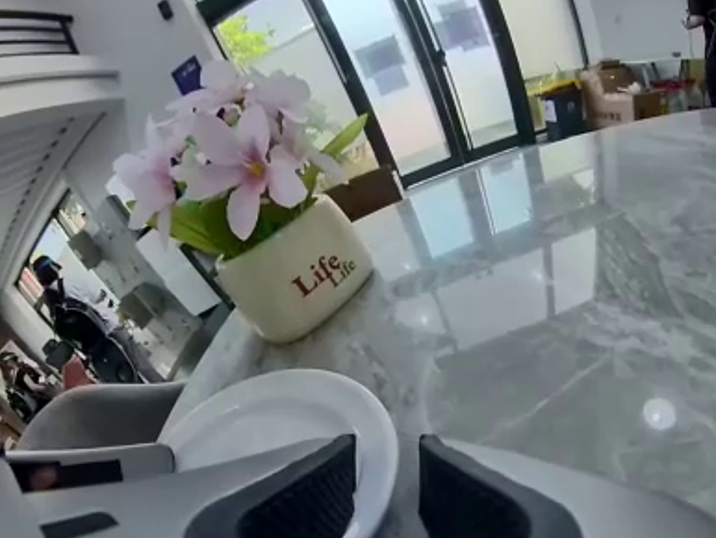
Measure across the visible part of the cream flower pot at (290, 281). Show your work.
Actual span ≈ 7.1 cm
Opposite edges: (273, 235), (326, 318)
Span in pixels = √((326 − 273)² + (318 − 235)²) = 98 px
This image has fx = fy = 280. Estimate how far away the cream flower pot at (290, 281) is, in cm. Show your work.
Depth = focal length × actual span / span in pixels = 280 × 7.1 / 98 = 20.3 cm
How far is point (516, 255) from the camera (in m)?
0.187
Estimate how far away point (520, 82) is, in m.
2.238
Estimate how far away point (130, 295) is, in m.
2.265
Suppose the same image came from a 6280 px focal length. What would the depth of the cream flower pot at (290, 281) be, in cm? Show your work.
Depth = focal length × actual span / span in pixels = 6280 × 7.1 / 98 = 455.0 cm
